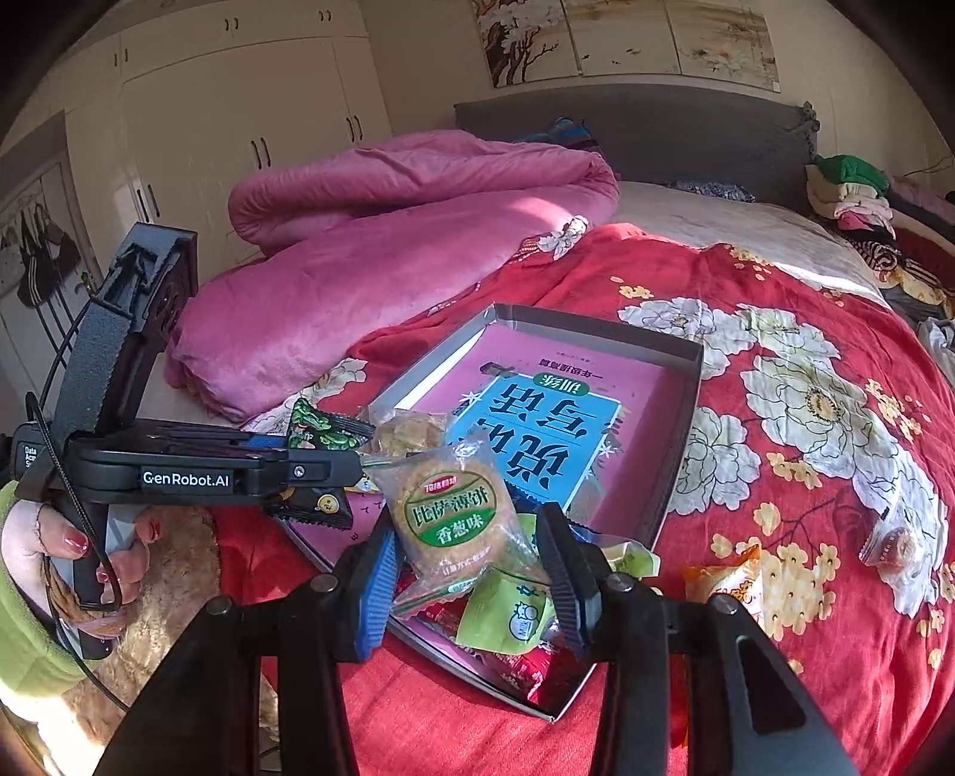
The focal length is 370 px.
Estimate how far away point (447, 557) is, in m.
0.089
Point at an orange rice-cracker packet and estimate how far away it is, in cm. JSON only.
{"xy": [741, 580], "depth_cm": 13.3}
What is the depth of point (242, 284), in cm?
36.1
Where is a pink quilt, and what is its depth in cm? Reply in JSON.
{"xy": [369, 235], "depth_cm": 52.7}
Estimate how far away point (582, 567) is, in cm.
8.2
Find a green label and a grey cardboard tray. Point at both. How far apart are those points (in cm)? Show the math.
Green label: pixel (561, 384), depth ≈ 30.9 cm
Grey cardboard tray: pixel (625, 341), depth ≈ 31.7 cm
Offset in the image plane ≈ 7.8 cm
Depth offset = 31.7 - 30.9 = 0.8 cm
Total distance = √(offset in the image plane² + depth offset²) = √(7.8² + 0.8²) = 7.8 cm
